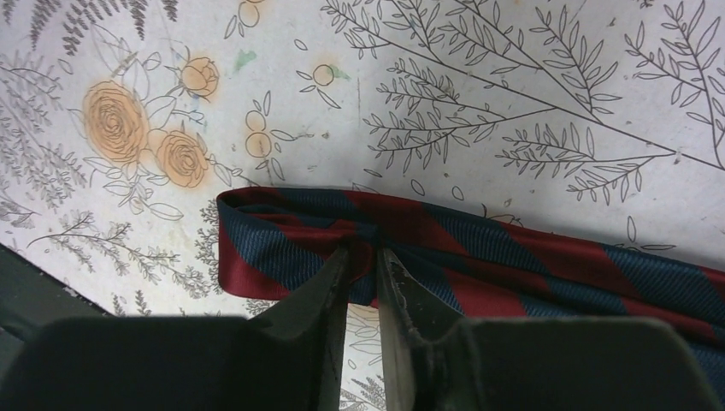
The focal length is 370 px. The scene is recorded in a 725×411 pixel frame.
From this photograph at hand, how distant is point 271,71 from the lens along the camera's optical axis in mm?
149

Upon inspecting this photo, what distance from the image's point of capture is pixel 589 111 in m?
0.122

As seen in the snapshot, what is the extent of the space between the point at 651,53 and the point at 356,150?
102mm

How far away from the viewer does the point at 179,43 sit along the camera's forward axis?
15.8cm

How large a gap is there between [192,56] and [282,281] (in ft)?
0.340

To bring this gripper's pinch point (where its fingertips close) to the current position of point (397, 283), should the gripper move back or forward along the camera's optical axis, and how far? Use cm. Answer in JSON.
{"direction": "back", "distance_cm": 4.8}

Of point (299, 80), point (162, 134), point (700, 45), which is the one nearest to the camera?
point (700, 45)

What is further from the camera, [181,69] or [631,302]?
[181,69]

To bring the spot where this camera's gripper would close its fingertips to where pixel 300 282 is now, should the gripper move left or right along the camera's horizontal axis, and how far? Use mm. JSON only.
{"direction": "left", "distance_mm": 25}

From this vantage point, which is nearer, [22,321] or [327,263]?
[327,263]

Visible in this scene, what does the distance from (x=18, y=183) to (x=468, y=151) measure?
24.8 cm

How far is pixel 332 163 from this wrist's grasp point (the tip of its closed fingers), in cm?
4.0

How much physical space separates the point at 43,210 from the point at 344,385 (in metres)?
0.198

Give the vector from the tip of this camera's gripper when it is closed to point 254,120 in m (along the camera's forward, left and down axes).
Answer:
(0.008, 0.047, -0.057)

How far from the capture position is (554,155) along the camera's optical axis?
0.129 meters

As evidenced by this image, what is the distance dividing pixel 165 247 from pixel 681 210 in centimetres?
22.2

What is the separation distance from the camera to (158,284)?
20.1 centimetres

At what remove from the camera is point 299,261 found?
0.463ft

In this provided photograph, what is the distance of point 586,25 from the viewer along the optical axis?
0.381ft

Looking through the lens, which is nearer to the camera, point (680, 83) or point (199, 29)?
point (680, 83)

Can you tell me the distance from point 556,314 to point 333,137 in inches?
4.20

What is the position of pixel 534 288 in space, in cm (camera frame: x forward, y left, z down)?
(13.6, -6.2, 2.9)

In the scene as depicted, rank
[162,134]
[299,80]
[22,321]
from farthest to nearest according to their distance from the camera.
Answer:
[22,321] > [162,134] > [299,80]

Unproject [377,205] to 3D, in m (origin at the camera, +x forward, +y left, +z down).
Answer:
(0.146, -0.004, -0.002)

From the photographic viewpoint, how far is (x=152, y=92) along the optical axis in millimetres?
168

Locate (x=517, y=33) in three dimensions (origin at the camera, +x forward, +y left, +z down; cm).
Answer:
(12.2, -5.0, -5.9)

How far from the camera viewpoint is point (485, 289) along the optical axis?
0.137 m
